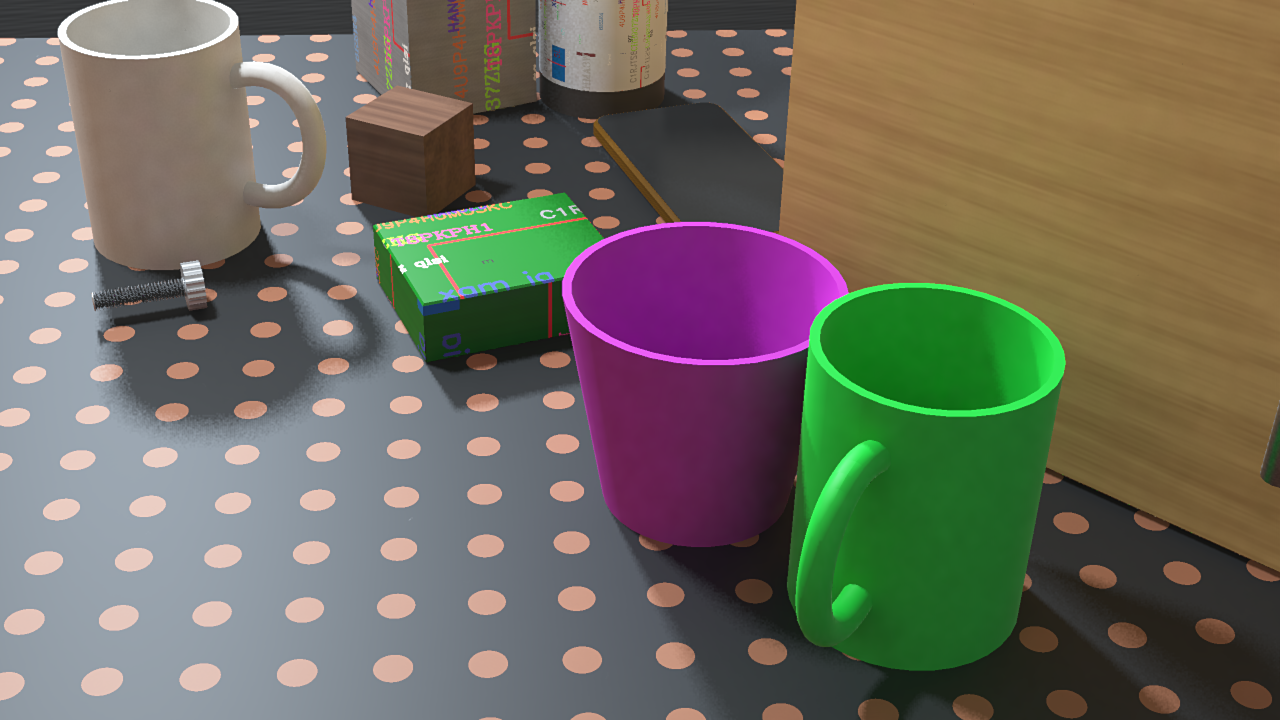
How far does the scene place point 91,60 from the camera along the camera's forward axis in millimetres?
647

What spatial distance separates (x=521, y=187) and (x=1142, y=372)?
0.32m

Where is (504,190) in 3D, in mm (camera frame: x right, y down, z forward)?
(-62, -78, 763)

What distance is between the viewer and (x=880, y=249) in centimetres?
59.4

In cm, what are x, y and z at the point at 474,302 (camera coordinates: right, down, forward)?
(-6.3, -2.2, 63.1)

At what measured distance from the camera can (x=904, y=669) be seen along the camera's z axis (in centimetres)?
49.9

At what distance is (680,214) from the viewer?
0.73 metres

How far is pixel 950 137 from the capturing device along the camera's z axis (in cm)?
55.5

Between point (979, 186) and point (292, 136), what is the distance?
381 millimetres

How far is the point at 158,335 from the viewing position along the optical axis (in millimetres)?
649

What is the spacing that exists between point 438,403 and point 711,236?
0.405ft

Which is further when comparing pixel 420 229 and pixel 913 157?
pixel 420 229

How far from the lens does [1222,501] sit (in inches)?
21.32

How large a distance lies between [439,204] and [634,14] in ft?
0.48

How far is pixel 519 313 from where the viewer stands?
64.2cm

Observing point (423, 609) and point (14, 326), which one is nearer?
point (423, 609)

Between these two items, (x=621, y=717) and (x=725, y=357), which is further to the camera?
(x=725, y=357)
